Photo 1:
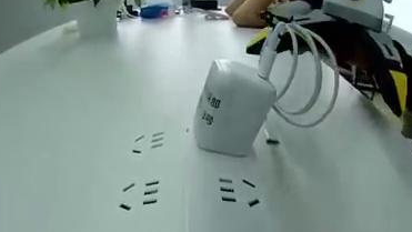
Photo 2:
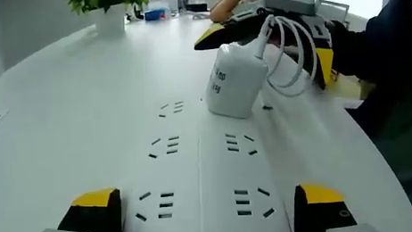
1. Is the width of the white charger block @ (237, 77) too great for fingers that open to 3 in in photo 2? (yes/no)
no
